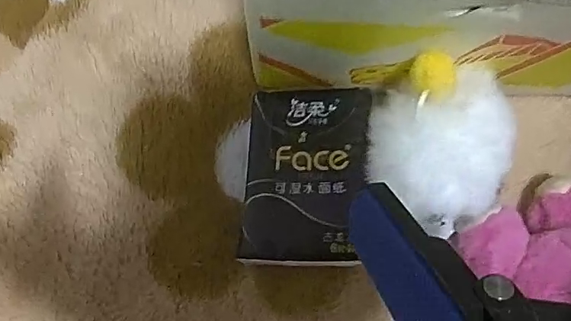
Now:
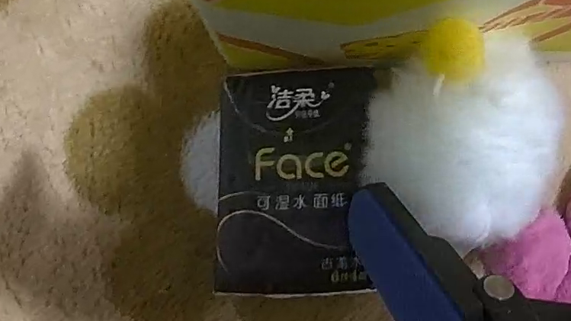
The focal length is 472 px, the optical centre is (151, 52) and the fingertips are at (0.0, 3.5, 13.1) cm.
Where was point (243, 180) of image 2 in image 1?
[266, 170]
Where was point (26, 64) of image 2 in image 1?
[83, 74]
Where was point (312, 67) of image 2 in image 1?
[322, 87]
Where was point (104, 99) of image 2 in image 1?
[153, 105]
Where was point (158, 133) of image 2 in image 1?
[198, 135]
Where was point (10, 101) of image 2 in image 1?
[67, 103]
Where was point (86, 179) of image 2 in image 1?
[136, 170]
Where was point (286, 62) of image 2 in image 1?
[302, 82]
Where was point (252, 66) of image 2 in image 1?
[275, 85]
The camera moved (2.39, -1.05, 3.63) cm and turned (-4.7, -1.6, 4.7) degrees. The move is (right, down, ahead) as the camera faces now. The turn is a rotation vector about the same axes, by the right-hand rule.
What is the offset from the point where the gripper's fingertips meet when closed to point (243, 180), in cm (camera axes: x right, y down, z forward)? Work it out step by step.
In image 1: (266, 170)
Lens distortion: small
With the camera's turn undone = (266, 170) rotated by (4.7, 1.6, -4.7) degrees = (286, 120)
Shift in y = 120 − 180 = -60 px
Pixels from centre = 120 − 52 = 68 px
Depth = (focal length × move down − pixels from centre × move ahead) / shift = (472 × (-1.05) − 68 × 3.63) / (-60) = (-495.6 − 246.84) / (-60) = -742.44 / (-60) = 12.4 cm
Right of the camera ≈ 2.5 cm
Down from the camera ≈ 3.5 cm
Offset = (right, down, depth) − fingertips = (2.5, 3.5, 12.4) − (0.0, 3.5, 13.1) = (2.5, 0.0, -0.7) cm
Between the fingers? maybe
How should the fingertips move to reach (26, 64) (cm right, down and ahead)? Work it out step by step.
In image 1: (83, 74)
Lens distortion: small
With the camera's turn undone = (83, 74) rotated by (4.7, 1.6, -4.7) degrees = (97, 40)
Shift in x = 97 − 26 = 71 px
Pixels from centre = 97 − 151 = -54 px
Depth = (focal length × move right − pixels from centre × move ahead) / shift = (472 × 2.39 − (-54) × 3.63) / 71 = (1128.08 − (-196.02)) / 71 = 1324.1 / 71 = 18.6 cm
Right of the camera = (x − centre x) × depth / focal length = (26 − 151) × 18.6 / 472 = -4.9 cm
Down from the camera = (y − centre y) × depth / focal length = (64 − 52) × 18.6 / 472 = 0.5 cm
Offset = (right, down, depth) − fingertips = (-4.9, 0.5, 18.6) − (0.0, 3.5, 13.1) = (-4.9, -3.0, 5.5) cm
Between the fingers? no
